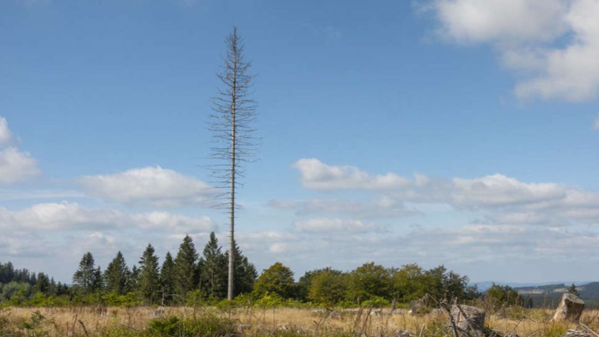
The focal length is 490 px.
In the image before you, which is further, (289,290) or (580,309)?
(289,290)

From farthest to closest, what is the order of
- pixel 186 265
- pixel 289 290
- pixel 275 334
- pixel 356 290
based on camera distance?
pixel 186 265, pixel 289 290, pixel 356 290, pixel 275 334

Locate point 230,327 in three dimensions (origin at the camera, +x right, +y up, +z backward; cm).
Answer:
(-132, -306, -953)

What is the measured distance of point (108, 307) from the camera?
16.1 meters

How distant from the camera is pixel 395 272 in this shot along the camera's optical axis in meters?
30.2

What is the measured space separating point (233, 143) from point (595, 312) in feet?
58.3

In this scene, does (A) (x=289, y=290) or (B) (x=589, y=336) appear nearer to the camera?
(B) (x=589, y=336)

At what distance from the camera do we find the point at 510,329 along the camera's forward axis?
1063 cm

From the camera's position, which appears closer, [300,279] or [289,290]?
[289,290]

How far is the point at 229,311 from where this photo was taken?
10735 millimetres

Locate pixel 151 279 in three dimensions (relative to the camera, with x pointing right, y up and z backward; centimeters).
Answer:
(-1454, -1092, -4896)

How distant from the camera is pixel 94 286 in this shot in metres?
55.8

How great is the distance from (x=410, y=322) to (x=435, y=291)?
18794 mm

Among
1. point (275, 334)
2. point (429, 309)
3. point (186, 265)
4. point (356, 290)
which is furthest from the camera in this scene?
point (186, 265)

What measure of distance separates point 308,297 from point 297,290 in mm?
3502

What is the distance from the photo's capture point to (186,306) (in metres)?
11.8

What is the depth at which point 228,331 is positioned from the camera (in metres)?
9.23

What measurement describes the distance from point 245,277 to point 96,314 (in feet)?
104

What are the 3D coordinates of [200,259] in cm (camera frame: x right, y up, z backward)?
(-967, -896, -4840)

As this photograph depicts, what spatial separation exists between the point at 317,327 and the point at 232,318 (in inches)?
133

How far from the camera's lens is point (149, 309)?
15200 mm

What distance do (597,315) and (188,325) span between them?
34.3 feet

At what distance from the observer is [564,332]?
9.45 meters
